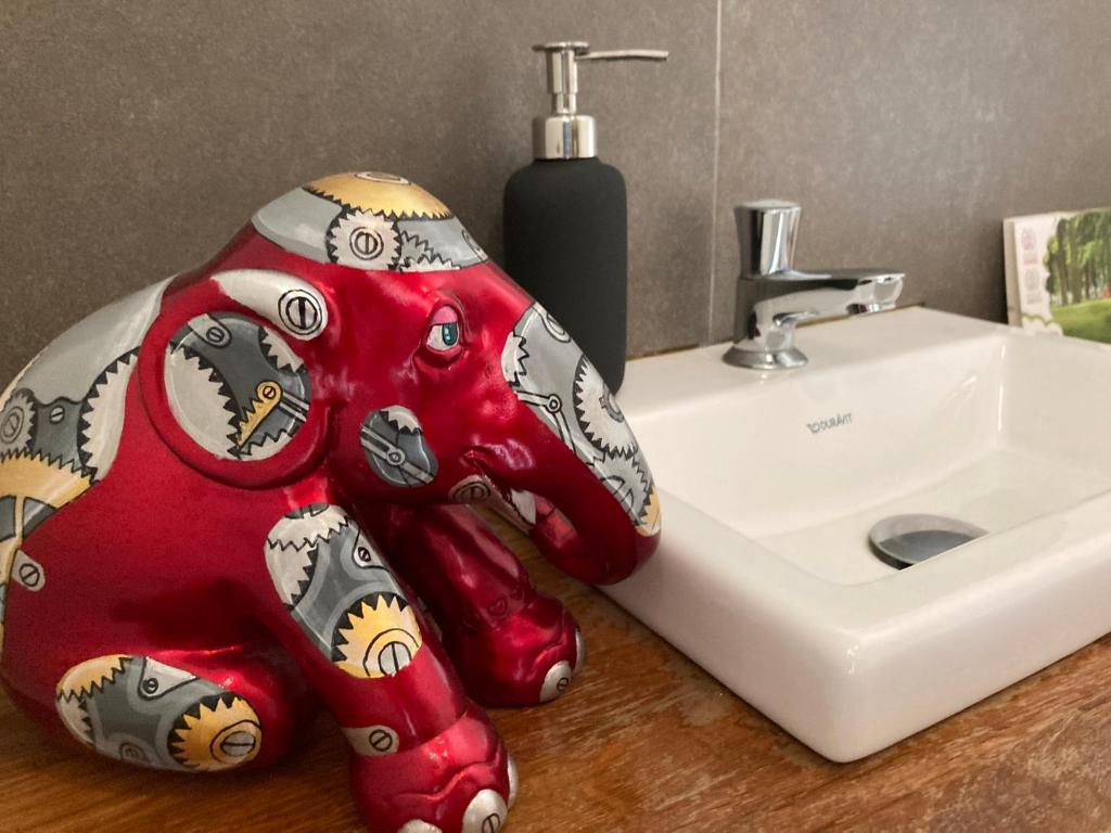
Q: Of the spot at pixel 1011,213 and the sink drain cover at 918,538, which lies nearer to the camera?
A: The sink drain cover at 918,538.
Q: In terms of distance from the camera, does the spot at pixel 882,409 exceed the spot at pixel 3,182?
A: Yes.
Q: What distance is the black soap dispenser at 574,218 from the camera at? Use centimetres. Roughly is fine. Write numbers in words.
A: Sixty-six centimetres.
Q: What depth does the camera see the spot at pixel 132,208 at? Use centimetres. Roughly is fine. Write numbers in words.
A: Sixty-three centimetres.
